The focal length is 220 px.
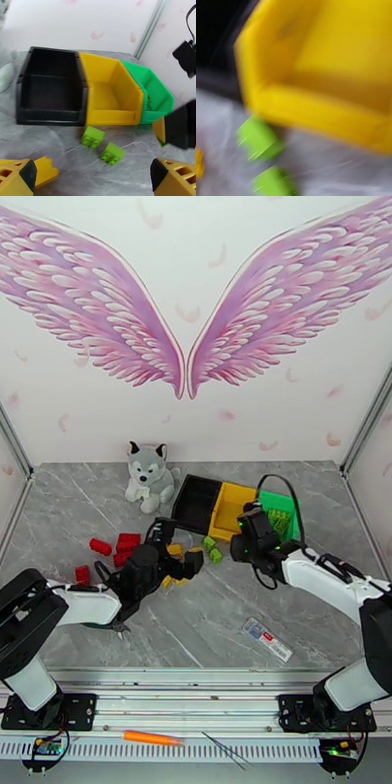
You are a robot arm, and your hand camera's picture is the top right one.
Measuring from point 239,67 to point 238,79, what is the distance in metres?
0.012

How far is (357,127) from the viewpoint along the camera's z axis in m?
0.139

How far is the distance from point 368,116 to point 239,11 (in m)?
0.229

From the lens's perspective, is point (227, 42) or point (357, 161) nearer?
point (357, 161)

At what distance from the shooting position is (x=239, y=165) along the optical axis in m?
0.204

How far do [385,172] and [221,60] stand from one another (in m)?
0.218

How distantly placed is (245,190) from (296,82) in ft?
0.377

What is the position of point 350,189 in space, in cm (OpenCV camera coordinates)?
(4.5, 7.5, 16.3)

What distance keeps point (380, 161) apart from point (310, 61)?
0.112m

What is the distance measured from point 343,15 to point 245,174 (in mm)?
190

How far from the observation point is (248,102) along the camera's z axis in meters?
0.175

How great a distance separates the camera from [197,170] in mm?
206

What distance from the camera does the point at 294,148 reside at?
19.0 cm

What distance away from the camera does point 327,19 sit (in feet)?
0.718

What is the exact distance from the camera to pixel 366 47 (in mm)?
195

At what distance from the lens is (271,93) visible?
0.160 metres

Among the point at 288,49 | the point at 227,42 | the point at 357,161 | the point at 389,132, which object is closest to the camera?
the point at 389,132

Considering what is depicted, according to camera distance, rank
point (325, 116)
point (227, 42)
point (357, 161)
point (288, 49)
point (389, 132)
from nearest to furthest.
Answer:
point (389, 132)
point (325, 116)
point (357, 161)
point (288, 49)
point (227, 42)

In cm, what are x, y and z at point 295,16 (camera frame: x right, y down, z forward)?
(-0.1, -7.3, 18.4)

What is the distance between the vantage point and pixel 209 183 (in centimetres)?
21.0

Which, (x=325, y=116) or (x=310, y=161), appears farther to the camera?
(x=310, y=161)

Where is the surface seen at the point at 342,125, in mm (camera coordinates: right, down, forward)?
(32, 19, 144)
